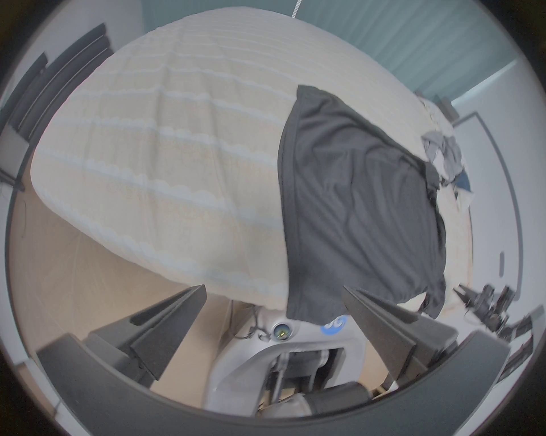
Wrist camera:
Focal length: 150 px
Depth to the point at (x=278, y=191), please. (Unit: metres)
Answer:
0.18 metres
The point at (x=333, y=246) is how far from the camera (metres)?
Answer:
0.18 metres
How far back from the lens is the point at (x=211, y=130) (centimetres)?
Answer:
17 centimetres
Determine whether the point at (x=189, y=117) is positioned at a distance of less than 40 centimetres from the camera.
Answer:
Yes
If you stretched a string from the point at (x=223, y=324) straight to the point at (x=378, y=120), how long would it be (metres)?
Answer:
0.84 metres
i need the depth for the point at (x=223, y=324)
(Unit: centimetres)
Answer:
48 centimetres
